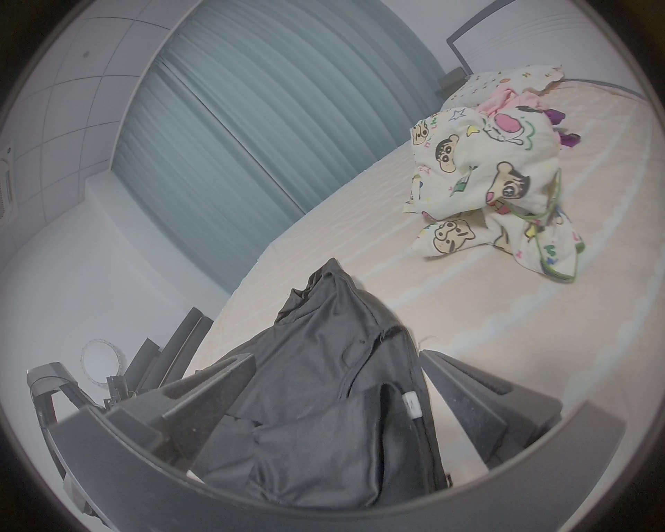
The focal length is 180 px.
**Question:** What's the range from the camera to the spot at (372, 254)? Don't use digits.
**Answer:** thirty centimetres

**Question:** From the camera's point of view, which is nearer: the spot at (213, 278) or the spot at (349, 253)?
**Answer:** the spot at (349, 253)

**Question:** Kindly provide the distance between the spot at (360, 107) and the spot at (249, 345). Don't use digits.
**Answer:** one hundred sixty-one centimetres

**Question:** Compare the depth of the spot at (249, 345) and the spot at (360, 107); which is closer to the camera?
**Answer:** the spot at (249, 345)

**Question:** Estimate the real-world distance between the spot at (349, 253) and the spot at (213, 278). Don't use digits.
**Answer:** two hundred forty-five centimetres

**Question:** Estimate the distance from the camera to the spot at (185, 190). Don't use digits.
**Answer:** one hundred forty-seven centimetres

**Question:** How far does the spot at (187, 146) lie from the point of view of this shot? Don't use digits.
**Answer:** one hundred twenty-two centimetres

